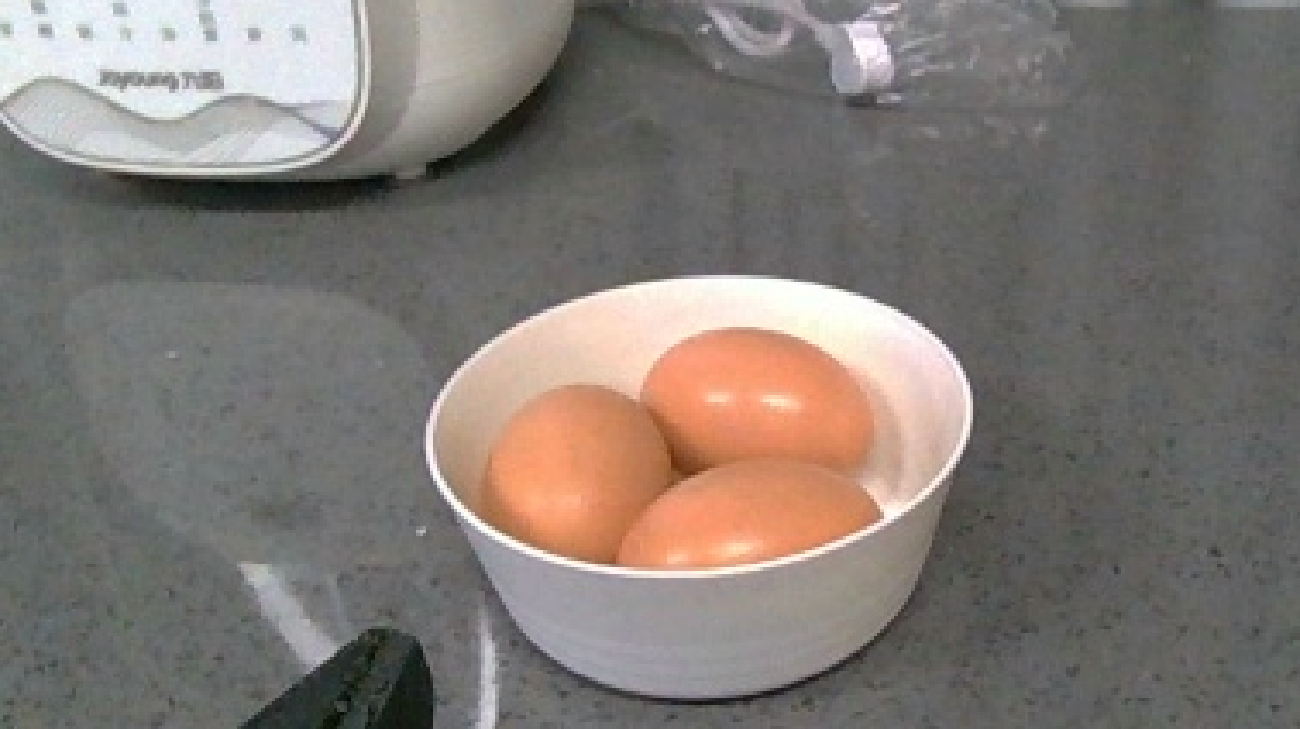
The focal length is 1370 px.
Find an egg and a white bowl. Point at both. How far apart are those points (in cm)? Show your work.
Egg: pixel (751, 397), depth ≈ 31.8 cm
White bowl: pixel (703, 596), depth ≈ 25.4 cm
Gap across the image ≈ 3.6 cm
Depth gap = 31.8 - 25.4 = 6.4 cm
Distance = sqrt(gap across the image^2 + depth gap^2) = sqrt(3.6^2 + 6.4^2) = 7.3 cm
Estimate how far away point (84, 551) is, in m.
0.33
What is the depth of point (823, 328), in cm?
33.7
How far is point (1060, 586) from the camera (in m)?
0.32
